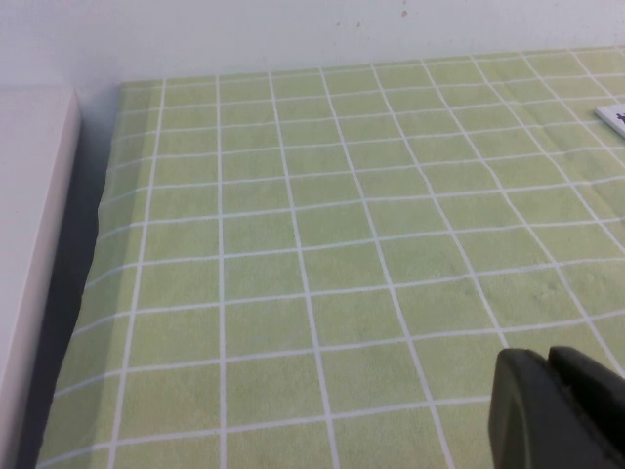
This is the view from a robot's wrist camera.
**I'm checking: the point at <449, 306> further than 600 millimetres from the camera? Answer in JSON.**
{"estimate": false}

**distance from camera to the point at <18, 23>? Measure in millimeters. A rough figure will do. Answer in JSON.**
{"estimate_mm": 515}

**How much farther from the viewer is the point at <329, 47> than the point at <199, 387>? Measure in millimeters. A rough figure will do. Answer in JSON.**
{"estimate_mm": 282}

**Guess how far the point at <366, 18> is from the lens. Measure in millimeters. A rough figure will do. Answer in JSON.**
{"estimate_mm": 559}

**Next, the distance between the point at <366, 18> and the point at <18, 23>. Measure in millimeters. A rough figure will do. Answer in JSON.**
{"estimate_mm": 310}

